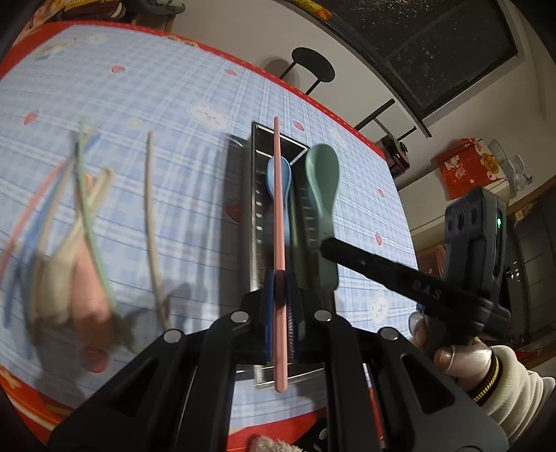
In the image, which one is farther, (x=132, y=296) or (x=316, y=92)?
(x=316, y=92)

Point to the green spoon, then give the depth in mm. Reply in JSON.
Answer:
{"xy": [321, 180], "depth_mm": 211}

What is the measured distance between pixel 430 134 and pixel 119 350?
6.580 ft

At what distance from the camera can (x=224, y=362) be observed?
5.5 cm

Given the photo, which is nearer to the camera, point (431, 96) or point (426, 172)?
point (431, 96)

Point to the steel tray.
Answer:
(256,167)

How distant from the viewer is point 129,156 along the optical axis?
0.178 meters

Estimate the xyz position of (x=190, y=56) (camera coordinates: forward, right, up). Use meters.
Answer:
(0.300, -0.171, 0.326)

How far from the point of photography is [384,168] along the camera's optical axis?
1.956 ft

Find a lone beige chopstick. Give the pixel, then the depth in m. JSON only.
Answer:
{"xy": [152, 209], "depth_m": 0.177}

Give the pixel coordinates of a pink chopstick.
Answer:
[278, 195]

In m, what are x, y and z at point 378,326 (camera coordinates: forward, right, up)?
(0.294, 0.164, -0.169)

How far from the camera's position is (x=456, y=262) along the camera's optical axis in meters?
0.136

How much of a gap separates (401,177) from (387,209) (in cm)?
171.6

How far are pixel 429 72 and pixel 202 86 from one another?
165.0cm

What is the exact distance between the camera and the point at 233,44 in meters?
0.841

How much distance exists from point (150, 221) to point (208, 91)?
0.787ft

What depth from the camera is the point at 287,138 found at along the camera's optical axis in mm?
275

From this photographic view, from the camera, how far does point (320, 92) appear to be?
3.767 feet

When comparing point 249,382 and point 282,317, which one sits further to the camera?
point 249,382

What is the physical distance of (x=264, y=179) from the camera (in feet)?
0.813
